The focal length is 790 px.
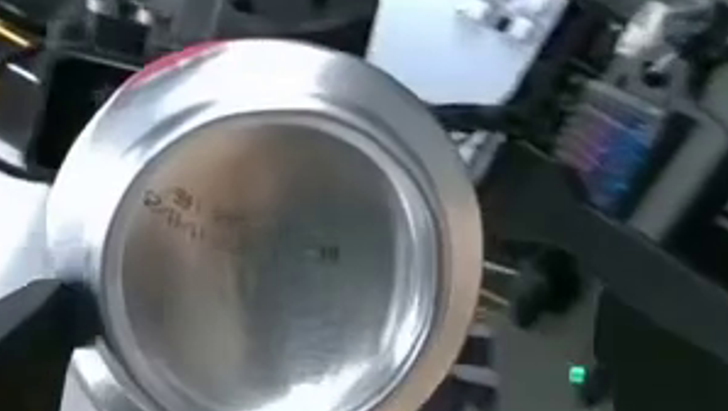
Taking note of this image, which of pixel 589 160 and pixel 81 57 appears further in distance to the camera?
pixel 589 160

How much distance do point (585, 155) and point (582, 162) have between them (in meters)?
0.014

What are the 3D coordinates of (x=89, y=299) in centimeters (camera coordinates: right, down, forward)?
(-3.6, 1.2, 10.0)

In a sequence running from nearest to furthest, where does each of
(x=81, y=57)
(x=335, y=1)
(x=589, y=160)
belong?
(x=335, y=1) < (x=81, y=57) < (x=589, y=160)

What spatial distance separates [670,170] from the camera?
0.912 meters

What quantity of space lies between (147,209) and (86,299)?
0.047 feet

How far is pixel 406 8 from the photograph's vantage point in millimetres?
2734

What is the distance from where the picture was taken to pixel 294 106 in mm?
98

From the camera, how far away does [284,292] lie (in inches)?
4.29

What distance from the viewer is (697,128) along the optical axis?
0.906m

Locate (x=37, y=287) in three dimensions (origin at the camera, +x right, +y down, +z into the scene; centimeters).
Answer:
(-4.2, 1.1, 9.7)

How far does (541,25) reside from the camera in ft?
8.756

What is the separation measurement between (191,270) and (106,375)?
0.059 feet

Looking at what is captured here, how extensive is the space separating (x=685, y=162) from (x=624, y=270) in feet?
1.258

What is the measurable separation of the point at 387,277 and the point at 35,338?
0.152 ft

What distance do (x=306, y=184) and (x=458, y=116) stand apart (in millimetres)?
505

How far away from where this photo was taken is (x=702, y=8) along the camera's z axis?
998 mm

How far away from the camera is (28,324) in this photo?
0.283 feet

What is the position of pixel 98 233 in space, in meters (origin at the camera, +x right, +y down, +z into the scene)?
(-0.034, 0.004, 0.099)

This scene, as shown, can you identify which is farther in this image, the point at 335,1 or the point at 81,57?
the point at 81,57

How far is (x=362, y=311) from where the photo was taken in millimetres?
110

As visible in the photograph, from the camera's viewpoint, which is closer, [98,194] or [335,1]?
[98,194]

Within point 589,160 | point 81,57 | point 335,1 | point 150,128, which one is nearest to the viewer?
point 150,128
